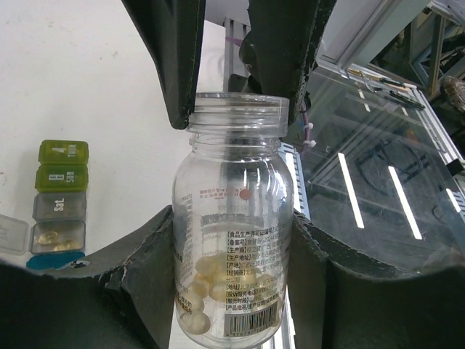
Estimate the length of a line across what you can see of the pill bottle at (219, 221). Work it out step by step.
Real size ≈ 4.5 cm
Endpoints: (174, 221), (290, 221)
Size in the image = 290 - 174 = 116 px
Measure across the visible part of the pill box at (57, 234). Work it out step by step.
Real size ≈ 2.5 cm
Endpoints: (57, 222), (58, 252)
Size in the image = sqrt((58 - 57)^2 + (252 - 222)^2) = 30 px
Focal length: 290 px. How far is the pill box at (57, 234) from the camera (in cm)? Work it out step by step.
Distance from the camera = focal length * real size / size in the image = 290 * 2.5 / 30 = 24.2 cm
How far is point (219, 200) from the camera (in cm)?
9.6
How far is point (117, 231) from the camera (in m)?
0.272
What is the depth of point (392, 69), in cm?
256.9
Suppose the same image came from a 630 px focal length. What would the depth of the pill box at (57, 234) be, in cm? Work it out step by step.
Distance from the camera = focal length * real size / size in the image = 630 * 2.5 / 30 = 52.5 cm
